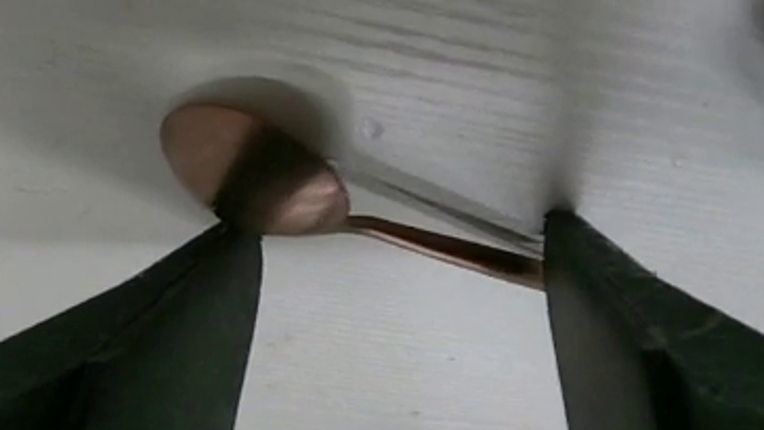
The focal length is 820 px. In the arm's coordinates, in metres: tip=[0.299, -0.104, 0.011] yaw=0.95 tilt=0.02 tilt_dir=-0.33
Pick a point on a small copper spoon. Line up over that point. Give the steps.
Small copper spoon: pixel (261, 179)
Going straight down, the gripper lands at: (395, 226)
Gap right in the image ~ -0.021 m
Gap up in the image ~ 0.021 m
Image right, in the arm's axes = (cos(yaw), sin(yaw)) = (cos(0.95), sin(0.95)) = (0.582, 0.813)
Image up, in the arm's axes = (-sin(yaw), cos(yaw)) = (-0.813, 0.582)
Move = gap right * image right + gap up * image up = -0.021 * (0.582, 0.813) + 0.021 * (-0.813, 0.582) = (-0.029, -0.005) m
Goal = tip + move = (0.299, -0.104) + (-0.029, -0.005) = (0.270, -0.109) m
Length of the move = sqrt((-0.029)**2 + (-0.005)**2) = 0.029 m
Lined up before moving (within 0.02 m)? 0.029 >= 0.02, so no
